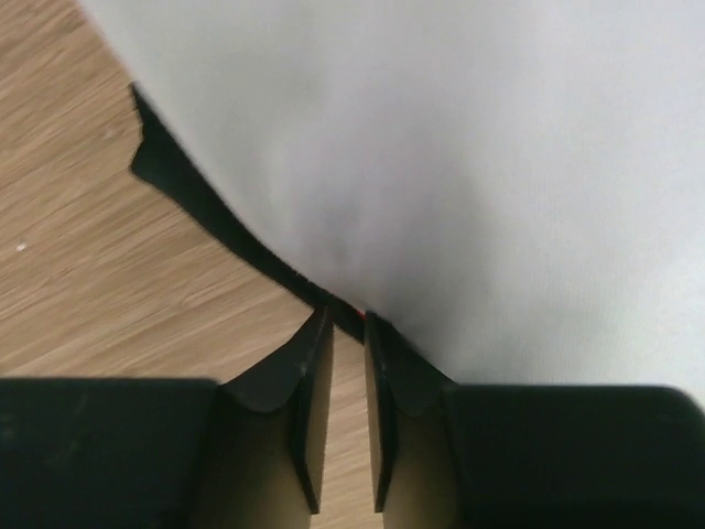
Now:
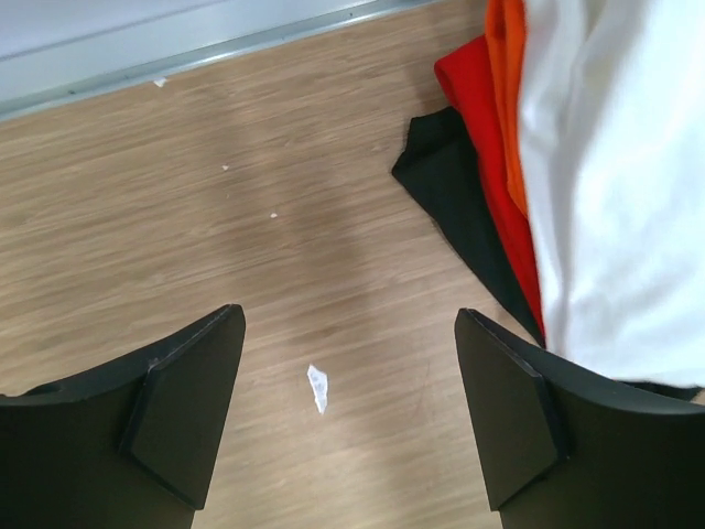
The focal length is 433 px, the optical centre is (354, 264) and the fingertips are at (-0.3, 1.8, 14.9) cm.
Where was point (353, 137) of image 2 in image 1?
[76, 125]
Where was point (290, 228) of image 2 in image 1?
[43, 260]
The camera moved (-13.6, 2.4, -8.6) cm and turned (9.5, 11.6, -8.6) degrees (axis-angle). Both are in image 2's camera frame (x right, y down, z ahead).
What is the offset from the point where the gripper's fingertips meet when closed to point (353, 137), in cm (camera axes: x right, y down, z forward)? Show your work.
Match in image 1: (76, 125)
Lens distortion: small
Without the rotation = (76, 125) rotated by (-9.5, -11.6, 8.6) degrees = (-25, 134)
Disparity in x = -25 - 353 = -378 px
Pixels from centre = -25 - 354 = -379 px
Depth = (focal length * move right - pixels from centre * move ahead) / disparity = (433 * (-13.6) - (-379) * (-8.6)) / (-378) = (-5888.8 - 3259.4) / (-378) = -9148.2 / (-378) = 24.2 cm
Right of the camera = (x - centre x) * depth / focal length = (353 - 354) * 24.2 / 433 = -0.1 cm
Down from the camera = (y - centre y) * depth / focal length = (137 - 264) * 24.2 / 433 = -7.1 cm
From the fingertips = (right, down, depth) - fingertips = (-0.1, -7.1, 24.2) - (-0.3, 1.8, 14.9) = (0.2, -8.9, 9.3) cm
Is that point where the fingertips would close? no
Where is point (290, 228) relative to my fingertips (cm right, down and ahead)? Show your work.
Match in image 1: (43, 260)
Lens distortion: small
Without the rotation = (43, 260) rotated by (-9.5, -11.6, 8.6) degrees = (-117, 275)
Disparity in x = -117 - 290 = -407 px
Pixels from centre = -117 - 354 = -471 px
Depth = (focal length * move right - pixels from centre * move ahead) / disparity = (433 * (-13.6) - (-471) * (-8.6)) / (-407) = (-5888.8 - 4050.6) / (-407) = -9939.4 / (-407) = 24.4 cm
Right of the camera = (x - centre x) * depth / focal length = (290 - 354) * 24.4 / 433 = -3.6 cm
Down from the camera = (y - centre y) * depth / focal length = (228 - 264) * 24.4 / 433 = -2.0 cm
From the fingertips = (right, down, depth) - fingertips = (-3.6, -2.0, 24.4) - (-0.3, 1.8, 14.9) = (-3.3, -3.8, 9.5) cm
Is that point where the fingertips would close? no
